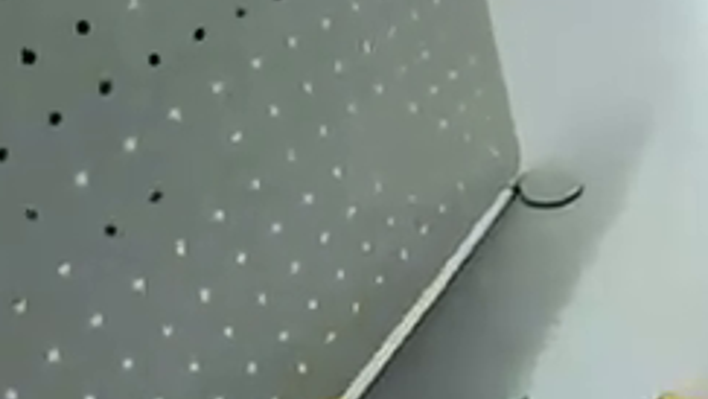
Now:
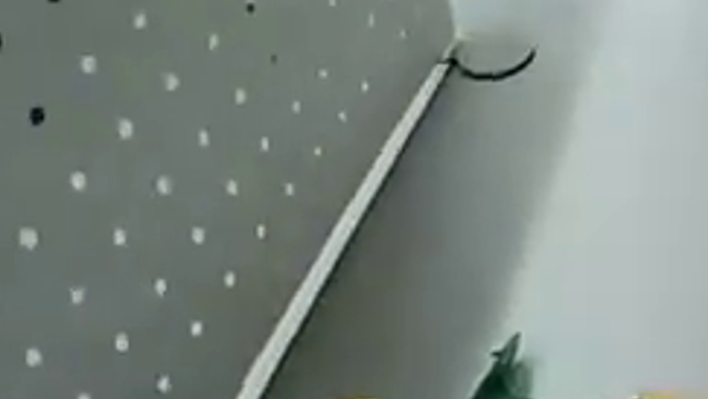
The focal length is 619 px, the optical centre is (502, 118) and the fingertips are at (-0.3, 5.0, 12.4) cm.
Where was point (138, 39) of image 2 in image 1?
[234, 151]
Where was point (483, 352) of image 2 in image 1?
out of view
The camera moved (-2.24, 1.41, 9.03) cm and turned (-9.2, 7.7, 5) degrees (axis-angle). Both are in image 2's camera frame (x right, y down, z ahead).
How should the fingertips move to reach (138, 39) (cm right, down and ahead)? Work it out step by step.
Match in image 1: (234, 151)
Lens distortion: too large to triangulate
Estimated depth ~ 17.8 cm
Right of the camera ~ -12.0 cm
Down from the camera ~ -2.6 cm
Offset = (right, down, depth) - fingertips = (-12.0, -2.6, 17.8) - (-0.3, 5.0, 12.4) = (-11.7, -7.6, 5.4) cm
Would the fingertips close on that exact spot? no
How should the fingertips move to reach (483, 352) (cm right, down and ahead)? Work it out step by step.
Match in image 1: out of view, so can't triangulate
Estimated depth ~ 23.0 cm
Right of the camera ~ -0.7 cm
Down from the camera ~ 9.1 cm
Offset = (right, down, depth) - fingertips = (-0.7, 9.1, 23.0) - (-0.3, 5.0, 12.4) = (-0.4, 4.1, 10.6) cm
Would the fingertips close on that exact spot? no
